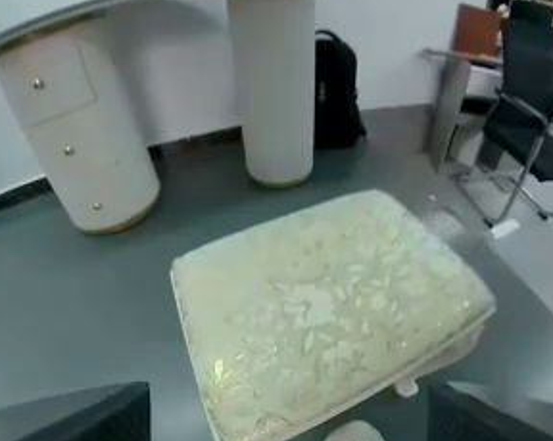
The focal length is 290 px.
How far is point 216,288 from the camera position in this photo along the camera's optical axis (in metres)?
0.313

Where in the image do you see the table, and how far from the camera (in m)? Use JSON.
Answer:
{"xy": [273, 75], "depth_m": 0.887}

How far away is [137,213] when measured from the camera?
104.4 centimetres

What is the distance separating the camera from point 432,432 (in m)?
0.067

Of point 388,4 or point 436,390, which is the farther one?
point 388,4

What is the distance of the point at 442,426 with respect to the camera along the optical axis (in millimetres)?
62

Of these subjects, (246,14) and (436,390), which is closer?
(436,390)

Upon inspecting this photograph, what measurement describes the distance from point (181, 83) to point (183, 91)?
3.6 centimetres

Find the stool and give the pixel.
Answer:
(323, 303)

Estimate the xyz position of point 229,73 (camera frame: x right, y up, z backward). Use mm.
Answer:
(-218, 678, -1267)

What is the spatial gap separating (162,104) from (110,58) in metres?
0.453

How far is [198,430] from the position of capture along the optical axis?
0.543 m

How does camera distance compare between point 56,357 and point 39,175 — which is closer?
point 56,357

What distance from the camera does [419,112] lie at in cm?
178.1

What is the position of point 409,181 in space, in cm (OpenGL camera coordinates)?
(60.2, 18.6, -123.9)

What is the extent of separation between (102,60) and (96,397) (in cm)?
99.1

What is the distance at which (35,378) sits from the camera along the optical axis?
0.624 m

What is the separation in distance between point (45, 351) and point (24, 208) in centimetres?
85.9

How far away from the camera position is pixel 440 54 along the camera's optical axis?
1.538 meters
